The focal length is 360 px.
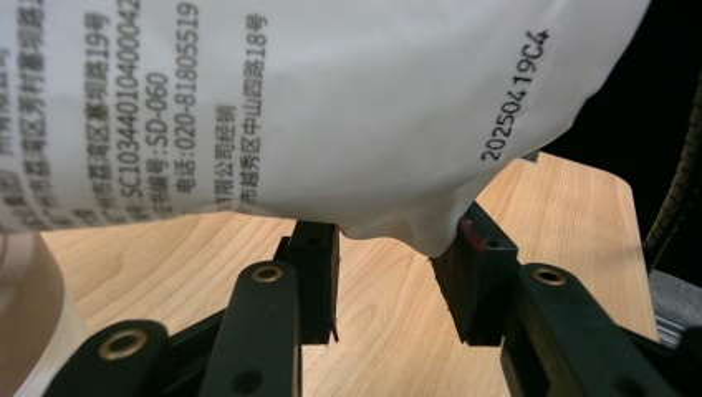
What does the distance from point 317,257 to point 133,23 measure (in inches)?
1.90

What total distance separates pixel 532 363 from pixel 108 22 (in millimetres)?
87

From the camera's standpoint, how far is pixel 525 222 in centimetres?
26.3

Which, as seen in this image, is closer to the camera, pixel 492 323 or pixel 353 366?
pixel 492 323

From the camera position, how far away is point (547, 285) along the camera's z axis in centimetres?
6.8

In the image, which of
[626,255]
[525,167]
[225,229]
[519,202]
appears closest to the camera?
[225,229]

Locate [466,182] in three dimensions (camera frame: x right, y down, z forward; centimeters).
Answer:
(2.2, -0.3, 7.0)

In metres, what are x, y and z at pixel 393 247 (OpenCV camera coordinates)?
(0.026, 0.030, 0.225)

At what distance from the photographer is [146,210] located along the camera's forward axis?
0.218 ft

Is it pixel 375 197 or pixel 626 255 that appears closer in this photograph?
pixel 375 197

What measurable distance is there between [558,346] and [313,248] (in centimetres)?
4.5

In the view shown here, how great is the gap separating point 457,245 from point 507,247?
11 millimetres

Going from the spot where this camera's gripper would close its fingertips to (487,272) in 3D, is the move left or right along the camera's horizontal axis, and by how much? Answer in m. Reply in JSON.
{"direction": "right", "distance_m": 0.018}

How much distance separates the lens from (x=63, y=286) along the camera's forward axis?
0.270 ft

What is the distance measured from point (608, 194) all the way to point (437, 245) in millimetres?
308

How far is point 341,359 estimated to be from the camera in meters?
0.159

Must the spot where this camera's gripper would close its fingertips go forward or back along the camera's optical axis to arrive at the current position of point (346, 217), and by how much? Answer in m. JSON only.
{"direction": "back", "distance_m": 0.045}

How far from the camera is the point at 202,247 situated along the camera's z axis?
0.207m

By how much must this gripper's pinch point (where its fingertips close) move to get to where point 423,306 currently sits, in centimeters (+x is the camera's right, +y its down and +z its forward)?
(2.8, 4.9, 7.6)

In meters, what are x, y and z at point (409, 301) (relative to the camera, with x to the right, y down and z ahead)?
(0.031, 0.055, 0.191)

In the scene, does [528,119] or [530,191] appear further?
[530,191]

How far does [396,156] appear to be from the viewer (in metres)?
0.060

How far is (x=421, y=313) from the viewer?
0.185 meters

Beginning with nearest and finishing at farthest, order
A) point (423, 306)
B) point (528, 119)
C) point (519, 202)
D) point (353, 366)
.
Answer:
1. point (528, 119)
2. point (353, 366)
3. point (423, 306)
4. point (519, 202)

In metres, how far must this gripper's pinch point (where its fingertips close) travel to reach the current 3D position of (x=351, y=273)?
0.096

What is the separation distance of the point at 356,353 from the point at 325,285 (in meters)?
0.103

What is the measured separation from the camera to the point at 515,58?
0.055 metres
